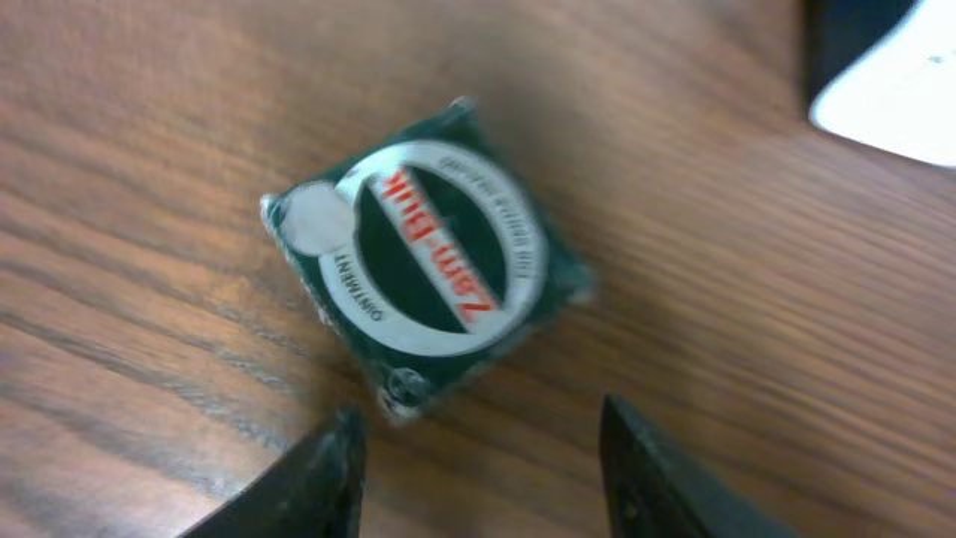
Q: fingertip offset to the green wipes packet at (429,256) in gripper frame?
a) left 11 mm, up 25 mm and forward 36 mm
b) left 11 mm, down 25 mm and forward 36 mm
a
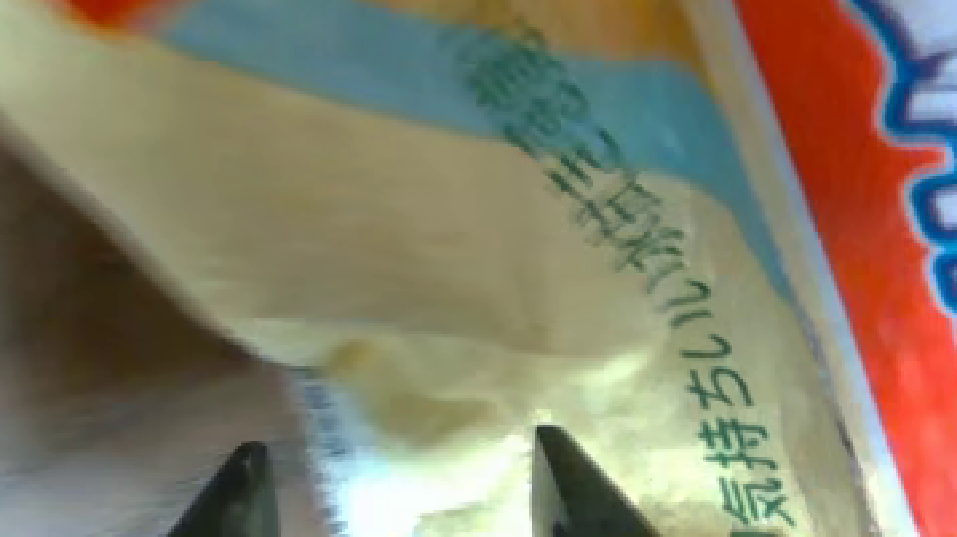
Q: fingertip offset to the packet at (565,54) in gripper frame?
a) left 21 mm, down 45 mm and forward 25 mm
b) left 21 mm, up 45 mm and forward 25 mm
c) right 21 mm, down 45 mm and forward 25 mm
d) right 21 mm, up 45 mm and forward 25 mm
d
